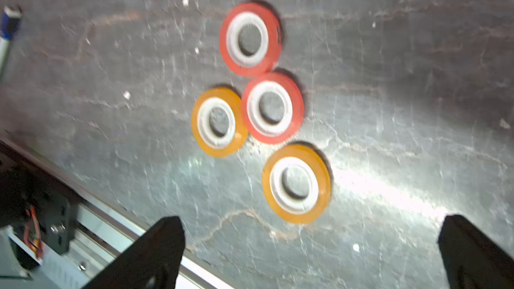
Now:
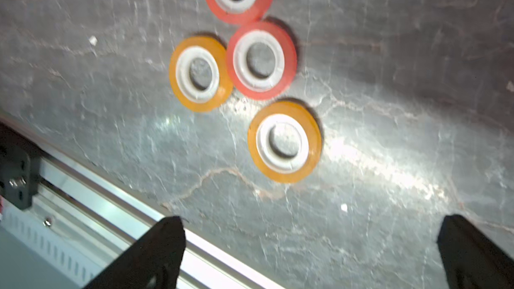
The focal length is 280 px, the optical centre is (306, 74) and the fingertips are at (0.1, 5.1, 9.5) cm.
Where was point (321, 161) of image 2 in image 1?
[332, 201]
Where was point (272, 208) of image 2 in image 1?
[287, 249]
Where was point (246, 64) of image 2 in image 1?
[259, 111]
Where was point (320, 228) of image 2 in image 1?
[334, 269]
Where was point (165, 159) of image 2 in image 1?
[188, 202]
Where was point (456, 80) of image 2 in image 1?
[451, 119]
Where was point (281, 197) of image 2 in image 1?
[296, 238]
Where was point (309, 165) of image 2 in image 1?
[320, 205]
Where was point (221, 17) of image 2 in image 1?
[236, 70]
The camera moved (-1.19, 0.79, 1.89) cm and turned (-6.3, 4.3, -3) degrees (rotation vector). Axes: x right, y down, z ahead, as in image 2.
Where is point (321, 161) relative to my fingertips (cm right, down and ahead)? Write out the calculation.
Match in image 1: (332, 201)
Lens distortion: small
Without the rotation = (332, 201) rotated by (6.3, -4.3, 3) degrees = (305, 166)
Disparity in x = 305 - 321 = -16 px
Pixels from centre = 305 - 306 = -1 px
Depth = (focal length * move right - pixels from centre * move ahead) / disparity = (280 * (-1.19) - (-1) * 1.89) / (-16) = (-333.2 - (-1.89)) / (-16) = -331.31 / (-16) = 20.7 cm
Right of the camera ~ 1.1 cm
Down from the camera ~ 6.0 cm
From the fingertips = (right, down, depth) - fingertips = (1.1, 6.0, 20.7) - (0.1, 5.1, 9.5) = (1.0, 0.9, 11.2) cm
Would the fingertips close on that exact spot? no
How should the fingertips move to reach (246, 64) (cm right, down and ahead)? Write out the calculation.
Match in image 1: (259, 111)
Lens distortion: small, but non-square pixels can throw off triangulation
Depth ~ 20.4 cm
Right of the camera = (x - centre x) * depth / focal length = (246 - 306) * 20.4 / 280 = -4.4 cm
Down from the camera = (y - centre y) * depth / focal length = (64 - 74) * 20.4 / 280 = -0.7 cm
From the fingertips = (right, down, depth) - fingertips = (-4.4, -0.7, 20.4) - (0.1, 5.1, 9.5) = (-4.5, -5.8, 10.9) cm
Would the fingertips close on that exact spot? no
